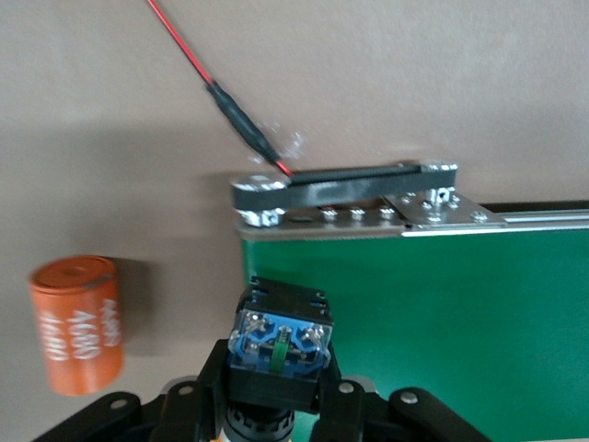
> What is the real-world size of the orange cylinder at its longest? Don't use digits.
four inches
